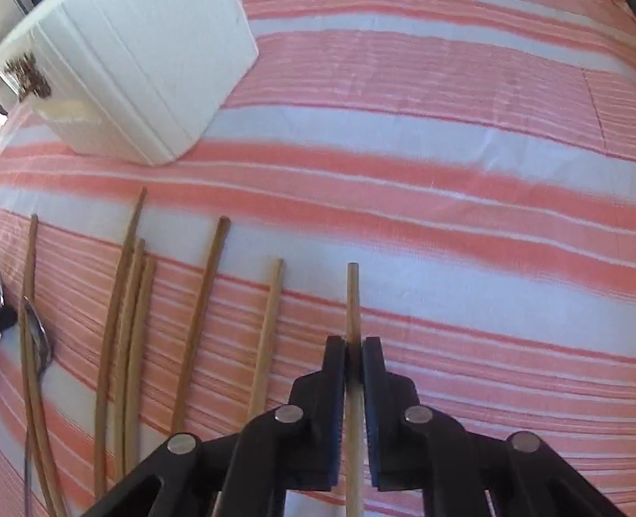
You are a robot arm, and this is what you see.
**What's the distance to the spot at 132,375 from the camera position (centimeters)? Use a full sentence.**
The spot at 132,375 sits 14.8 centimeters from the camera.

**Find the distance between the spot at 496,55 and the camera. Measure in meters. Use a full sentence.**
The depth of the spot at 496,55 is 0.176 meters.

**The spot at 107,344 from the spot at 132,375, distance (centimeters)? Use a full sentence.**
The distance of the spot at 107,344 from the spot at 132,375 is about 2.6 centimeters.

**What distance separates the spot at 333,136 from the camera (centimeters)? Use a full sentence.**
From the lens, the spot at 333,136 is about 17.5 centimeters away.

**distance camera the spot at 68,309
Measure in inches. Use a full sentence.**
The spot at 68,309 has a depth from the camera of 6.9 inches.

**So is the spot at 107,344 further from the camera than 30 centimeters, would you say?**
No

